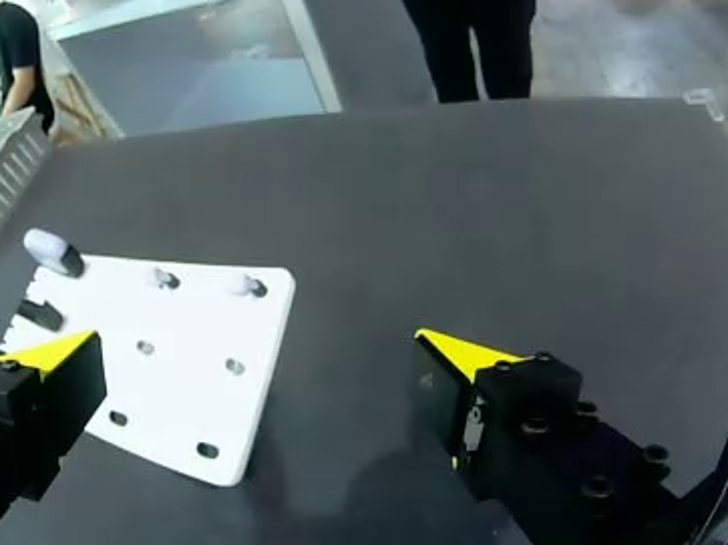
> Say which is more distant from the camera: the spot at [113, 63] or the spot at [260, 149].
the spot at [113, 63]
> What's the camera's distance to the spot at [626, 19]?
143.9 cm
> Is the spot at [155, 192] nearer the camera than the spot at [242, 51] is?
yes
